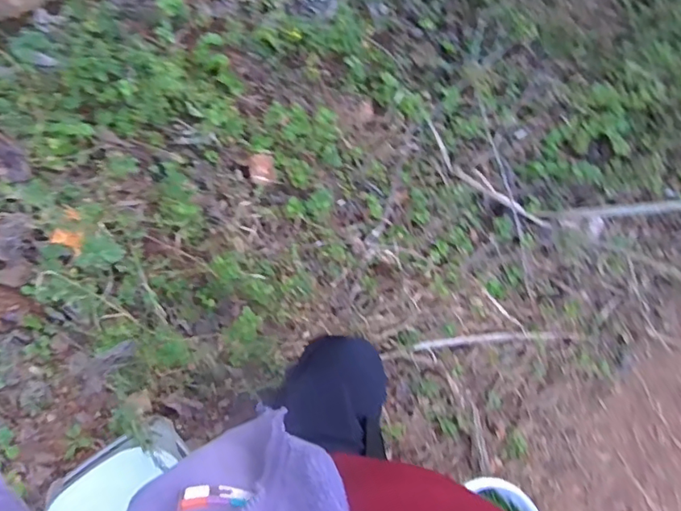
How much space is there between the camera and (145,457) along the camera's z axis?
3.127ft

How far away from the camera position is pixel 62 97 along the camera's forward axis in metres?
1.269

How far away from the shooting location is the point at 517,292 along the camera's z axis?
67.69 inches

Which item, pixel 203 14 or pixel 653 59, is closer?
pixel 203 14

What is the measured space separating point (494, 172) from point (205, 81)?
1012 mm

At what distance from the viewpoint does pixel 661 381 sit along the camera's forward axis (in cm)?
182.5

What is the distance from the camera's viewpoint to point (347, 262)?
1.562 meters

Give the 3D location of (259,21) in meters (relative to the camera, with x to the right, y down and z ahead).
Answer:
(-0.253, -0.734, 1.690)

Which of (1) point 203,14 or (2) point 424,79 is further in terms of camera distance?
(2) point 424,79

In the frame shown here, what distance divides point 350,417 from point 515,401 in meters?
1.079

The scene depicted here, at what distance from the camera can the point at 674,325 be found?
1.891m

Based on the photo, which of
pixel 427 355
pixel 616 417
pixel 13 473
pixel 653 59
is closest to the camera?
pixel 13 473

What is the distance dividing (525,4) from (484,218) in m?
0.801

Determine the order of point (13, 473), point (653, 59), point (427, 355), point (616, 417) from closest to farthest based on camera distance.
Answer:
point (13, 473), point (427, 355), point (616, 417), point (653, 59)

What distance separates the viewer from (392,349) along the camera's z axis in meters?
1.484

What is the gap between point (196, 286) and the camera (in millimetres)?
1351

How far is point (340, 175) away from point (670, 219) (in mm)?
1293

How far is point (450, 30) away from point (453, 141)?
435 millimetres

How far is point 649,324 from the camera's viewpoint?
1.856 meters

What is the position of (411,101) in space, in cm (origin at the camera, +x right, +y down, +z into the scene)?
(23.0, -50.1, 174.9)

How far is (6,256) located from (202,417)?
57.2cm

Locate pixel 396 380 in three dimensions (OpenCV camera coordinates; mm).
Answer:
(156, 350, 1516)

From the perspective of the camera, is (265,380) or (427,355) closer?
(265,380)
